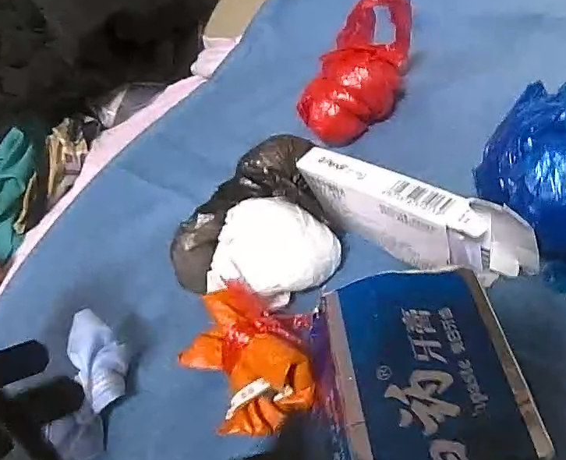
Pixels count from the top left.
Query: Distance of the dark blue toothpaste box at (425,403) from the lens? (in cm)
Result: ~11.5 cm
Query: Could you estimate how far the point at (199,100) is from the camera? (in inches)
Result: ~21.2 in
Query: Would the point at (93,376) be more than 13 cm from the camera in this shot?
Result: yes
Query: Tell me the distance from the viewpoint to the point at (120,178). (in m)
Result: ~0.467 m
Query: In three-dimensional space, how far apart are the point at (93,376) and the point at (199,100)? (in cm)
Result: ~37.7 cm
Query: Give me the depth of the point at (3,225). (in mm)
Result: ~540 mm
